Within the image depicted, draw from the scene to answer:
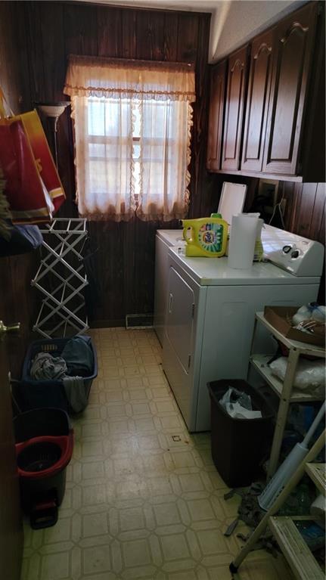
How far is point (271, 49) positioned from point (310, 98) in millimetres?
510

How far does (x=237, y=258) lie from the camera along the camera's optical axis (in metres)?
1.99

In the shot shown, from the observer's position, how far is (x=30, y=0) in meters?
2.55

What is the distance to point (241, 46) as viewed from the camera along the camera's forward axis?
7.48 feet

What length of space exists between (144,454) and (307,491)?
0.80 meters

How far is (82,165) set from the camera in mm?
2842

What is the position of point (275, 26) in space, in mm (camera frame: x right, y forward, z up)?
(552, 1819, 1289)

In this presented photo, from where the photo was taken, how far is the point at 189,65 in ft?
9.23

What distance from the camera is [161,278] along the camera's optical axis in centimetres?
291

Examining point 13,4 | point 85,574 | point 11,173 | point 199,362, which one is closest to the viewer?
point 11,173

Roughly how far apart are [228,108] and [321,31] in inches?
42.2

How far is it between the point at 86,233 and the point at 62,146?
721mm

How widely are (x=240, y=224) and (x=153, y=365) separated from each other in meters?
1.33

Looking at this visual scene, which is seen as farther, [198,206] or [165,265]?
[198,206]

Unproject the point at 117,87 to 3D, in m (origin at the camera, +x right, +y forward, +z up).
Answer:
(-0.33, 2.73, 1.49)

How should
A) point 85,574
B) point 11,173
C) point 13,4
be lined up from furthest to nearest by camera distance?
point 13,4 > point 85,574 > point 11,173

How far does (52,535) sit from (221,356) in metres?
1.09

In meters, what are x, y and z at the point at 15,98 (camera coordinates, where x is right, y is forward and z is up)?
(-0.98, 2.48, 1.28)

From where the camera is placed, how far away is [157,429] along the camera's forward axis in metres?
2.14

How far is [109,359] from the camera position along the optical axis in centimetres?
287

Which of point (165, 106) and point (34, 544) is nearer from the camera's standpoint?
point (34, 544)

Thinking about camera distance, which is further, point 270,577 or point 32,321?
point 32,321

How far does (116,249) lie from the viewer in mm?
3209
